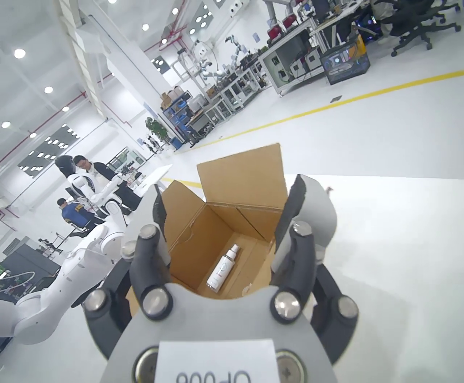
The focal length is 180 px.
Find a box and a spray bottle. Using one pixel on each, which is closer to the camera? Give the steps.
Box: at (238, 175), depth ≈ 36.9 cm
Spray bottle: at (223, 268), depth ≈ 47.9 cm
Depths: 36.9 < 47.9
Closer: box
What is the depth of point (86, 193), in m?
1.82
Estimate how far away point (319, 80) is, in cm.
277.6
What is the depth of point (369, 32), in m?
2.38
